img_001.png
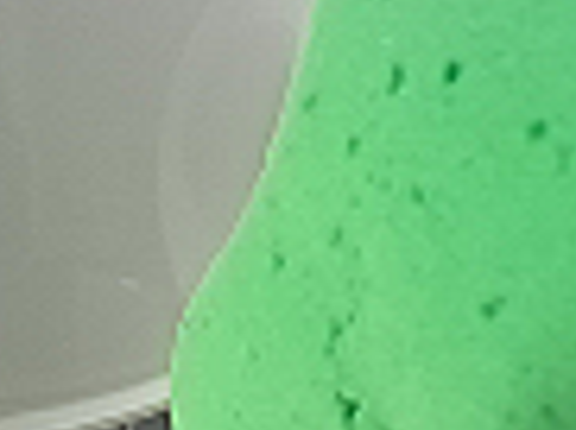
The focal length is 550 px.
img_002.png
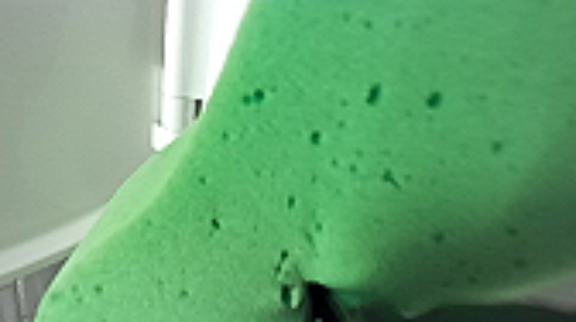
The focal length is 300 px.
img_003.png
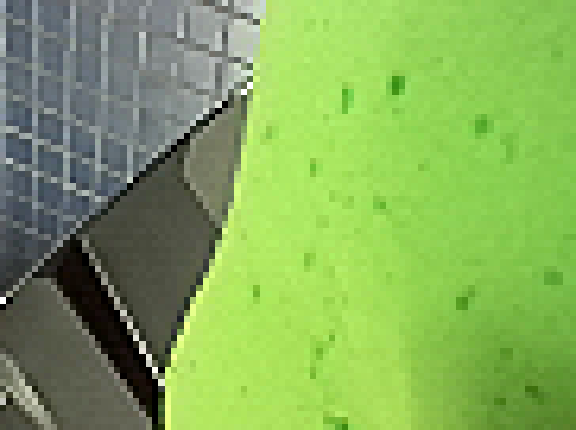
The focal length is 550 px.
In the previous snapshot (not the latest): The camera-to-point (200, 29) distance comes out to 6.7 inches.
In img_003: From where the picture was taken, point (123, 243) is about 20.7 inches away.
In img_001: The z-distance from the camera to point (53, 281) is 12.1 inches.
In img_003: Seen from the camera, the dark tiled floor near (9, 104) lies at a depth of 31.9 inches.
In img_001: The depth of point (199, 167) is 13.0 inches.
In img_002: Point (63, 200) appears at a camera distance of 7.2 inches.
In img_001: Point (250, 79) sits 13.0 inches from the camera.
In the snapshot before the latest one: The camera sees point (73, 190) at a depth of 7.3 inches.
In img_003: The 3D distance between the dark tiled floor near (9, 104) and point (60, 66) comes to 4.1 inches.
